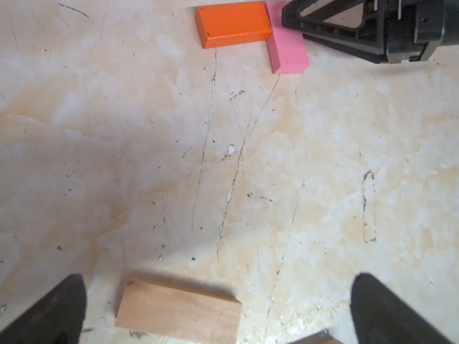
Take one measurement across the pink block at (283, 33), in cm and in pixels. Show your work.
Actual span ~ 6.4 cm
Edges: (278, 1), (291, 73)
Apparent span = sqrt((291 - 278)**2 + (73 - 1)**2) = 73 px
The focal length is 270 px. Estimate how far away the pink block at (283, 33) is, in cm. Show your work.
Distance = focal length * actual span / apparent span = 270 * 6.4 / 73 = 23.7 cm
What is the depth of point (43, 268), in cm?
16.6
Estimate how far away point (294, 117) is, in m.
0.24
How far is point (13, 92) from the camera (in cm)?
18.5
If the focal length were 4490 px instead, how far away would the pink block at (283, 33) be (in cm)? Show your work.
Distance = focal length * actual span / apparent span = 4490 * 6.4 / 73 = 393.6 cm
